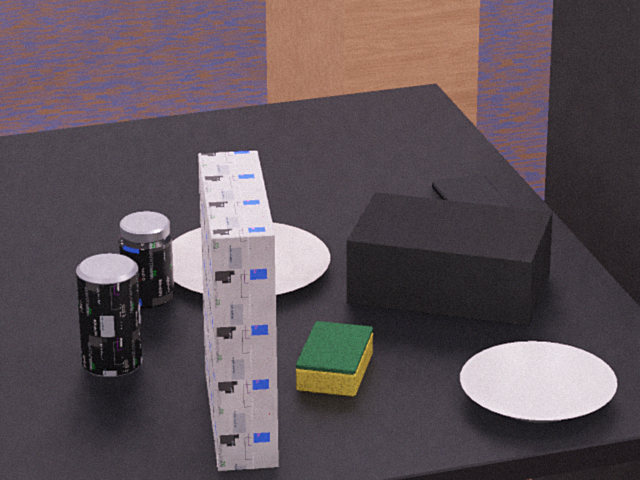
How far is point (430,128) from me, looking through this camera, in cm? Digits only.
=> 299
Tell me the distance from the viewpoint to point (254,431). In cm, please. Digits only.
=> 220
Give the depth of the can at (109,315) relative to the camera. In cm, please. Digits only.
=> 235
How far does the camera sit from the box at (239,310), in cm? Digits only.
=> 214
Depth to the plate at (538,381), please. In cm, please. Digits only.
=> 237
